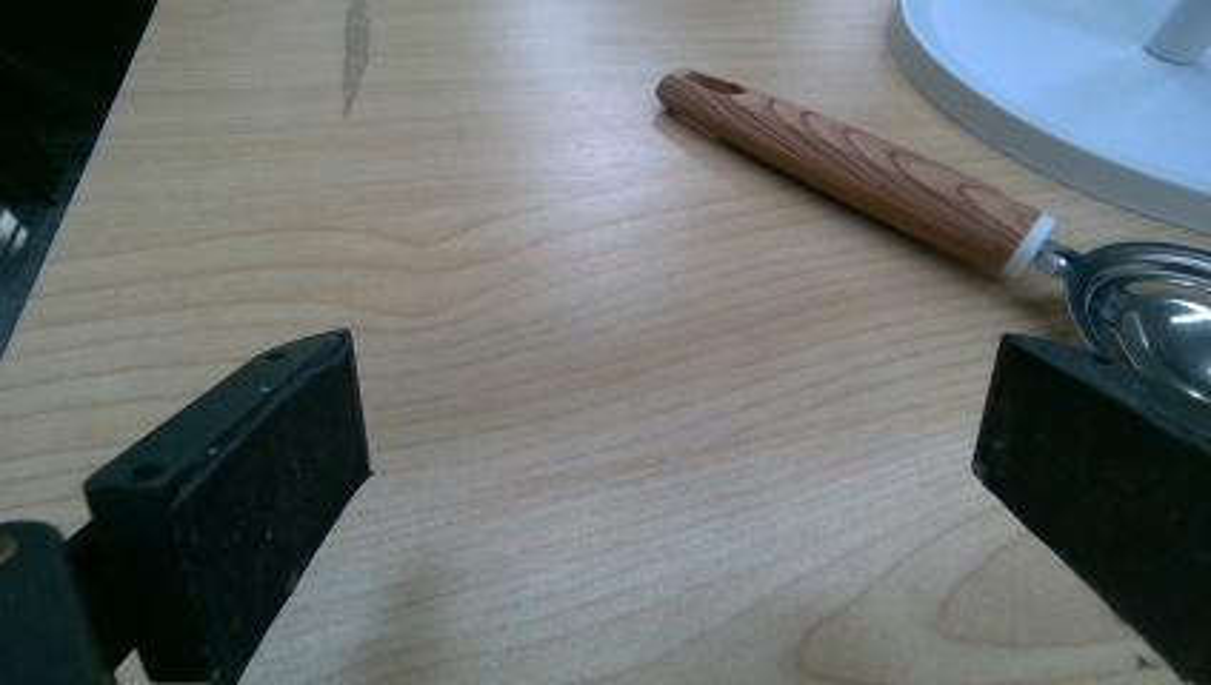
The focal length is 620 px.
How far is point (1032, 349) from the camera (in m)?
0.074
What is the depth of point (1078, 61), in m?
0.235
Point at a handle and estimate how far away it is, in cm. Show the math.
Location: (909, 192)
Edges: (673, 75), (1035, 251)
Size in the image = √((1035 - 673)² + (251 - 75)²) = 403 px
Real size ≈ 11.7 cm
Depth = focal length · real size / size in the image = 620 · 11.7 / 403 = 18.0 cm
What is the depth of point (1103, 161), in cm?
19.0
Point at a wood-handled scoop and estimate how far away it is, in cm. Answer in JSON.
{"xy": [1138, 283], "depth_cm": 15.5}
